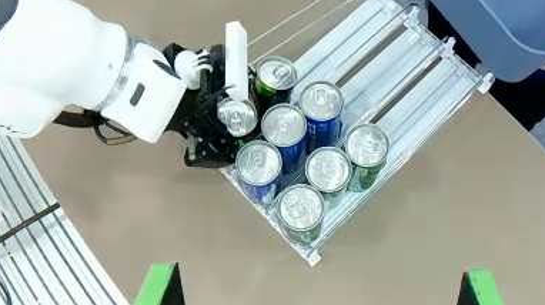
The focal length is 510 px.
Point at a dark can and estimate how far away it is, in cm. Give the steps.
Location: (320, 99)
Endpoints: (306, 118), (342, 111)
Size in pixels = √((342 − 306)² + (118 − 111)²) = 37 px
Real size ≈ 4.1 cm
Distance = focal length × real size ÷ size in pixels = 510 × 4.1 ÷ 37 = 56.5 cm
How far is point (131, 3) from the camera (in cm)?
80.6
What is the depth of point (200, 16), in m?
0.796
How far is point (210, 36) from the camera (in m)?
0.784
